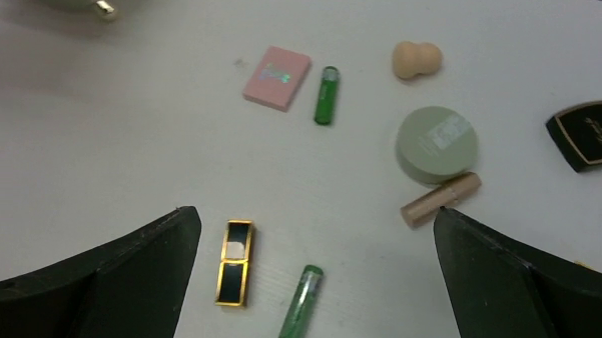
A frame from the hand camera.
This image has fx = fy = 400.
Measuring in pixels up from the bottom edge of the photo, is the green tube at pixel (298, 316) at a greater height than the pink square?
No.
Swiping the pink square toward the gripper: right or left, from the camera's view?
Right.
